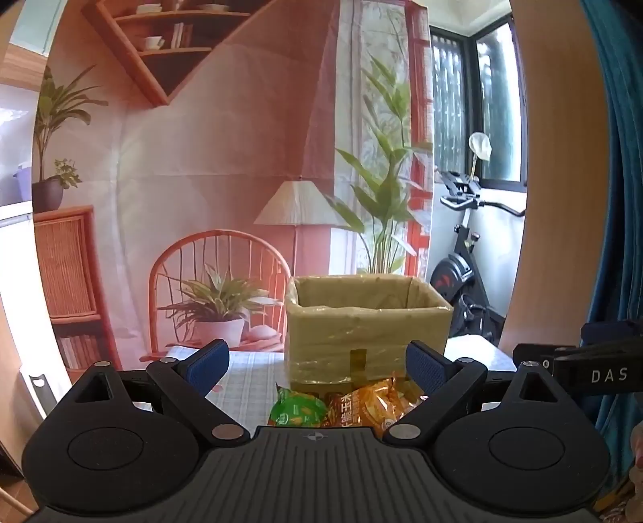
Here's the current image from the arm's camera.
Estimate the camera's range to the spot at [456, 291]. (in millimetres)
Roughly 1545 mm

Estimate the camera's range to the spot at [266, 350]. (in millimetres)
Roughly 881 mm

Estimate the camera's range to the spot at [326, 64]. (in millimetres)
Roughly 709 mm

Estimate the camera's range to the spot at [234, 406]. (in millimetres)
Roughly 551 mm

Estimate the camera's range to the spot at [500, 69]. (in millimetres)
Roughly 1461 mm

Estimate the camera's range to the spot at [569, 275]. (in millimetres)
Roughly 524 mm

